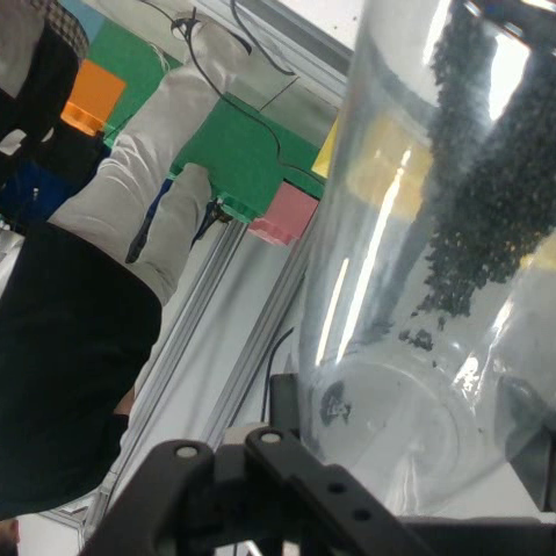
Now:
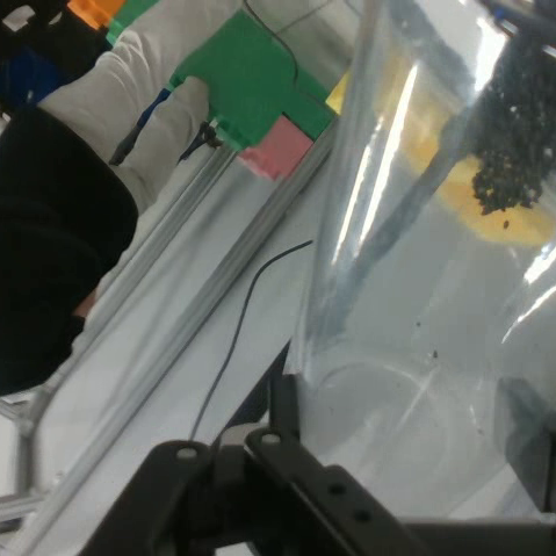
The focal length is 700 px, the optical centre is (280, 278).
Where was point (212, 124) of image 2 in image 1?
[219, 201]
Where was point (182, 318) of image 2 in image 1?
[222, 398]
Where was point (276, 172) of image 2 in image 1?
[288, 236]
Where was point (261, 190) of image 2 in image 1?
[277, 257]
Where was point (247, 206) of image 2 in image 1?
[266, 274]
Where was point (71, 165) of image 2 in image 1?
[86, 272]
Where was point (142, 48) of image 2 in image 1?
[137, 149]
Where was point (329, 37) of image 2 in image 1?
[313, 101]
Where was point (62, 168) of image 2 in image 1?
[78, 277]
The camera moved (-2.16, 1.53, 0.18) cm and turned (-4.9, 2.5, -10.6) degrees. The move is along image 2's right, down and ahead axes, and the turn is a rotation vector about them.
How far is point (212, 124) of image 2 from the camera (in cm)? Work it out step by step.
In image 1: (219, 201)
Lens distortion: small
Corrected for the turn = (219, 201) rotated by (4.9, -2.5, 10.6) degrees = (208, 127)
Disparity in x = 208 - 212 = -4 px, too small to triangulate
Depth: about 249.2 cm
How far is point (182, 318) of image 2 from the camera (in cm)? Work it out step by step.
In image 1: (222, 398)
Lens distortion: small
Corrected for the turn = (222, 398) rotated by (4.9, -2.5, 10.6) degrees = (176, 323)
Disparity in x = 176 - 182 = -6 px, too small to triangulate
Depth: about 240.0 cm
